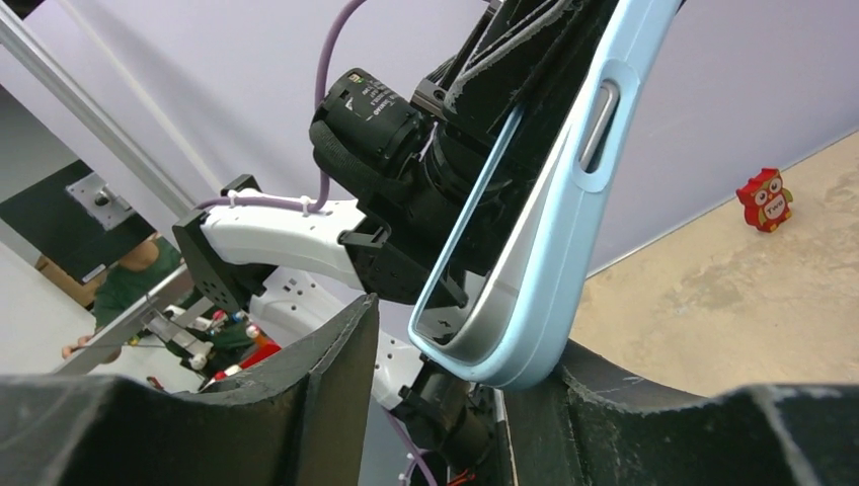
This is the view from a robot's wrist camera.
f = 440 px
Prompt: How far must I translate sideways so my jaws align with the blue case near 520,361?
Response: Approximately 1.6 cm to the right.

